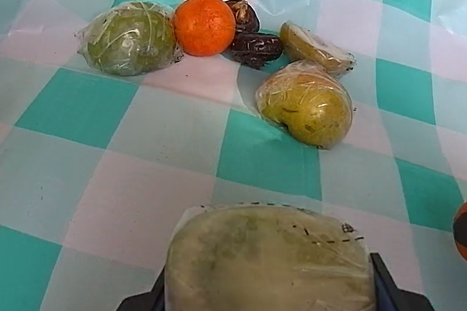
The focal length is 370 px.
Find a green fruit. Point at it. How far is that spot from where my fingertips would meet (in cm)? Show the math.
Where the fingertips would meet: at (276, 267), depth: about 13.1 cm
Green fruit: at (302, 99), depth: about 20.6 cm
Ahead = object depth - fingertip depth = 20.6 - 13.1 = 7.5 cm
Right of the fingertips: about 1.5 cm
Down from the fingertips: about -7.6 cm
Total distance = sqrt(ahead^2 + right^2 + down^2) = sqrt(7.5^2 + 1.5^2 + (-7.6)^2) = 10.8 cm
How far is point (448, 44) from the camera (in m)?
0.32
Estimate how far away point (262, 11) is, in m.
0.29
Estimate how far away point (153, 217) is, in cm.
15.1
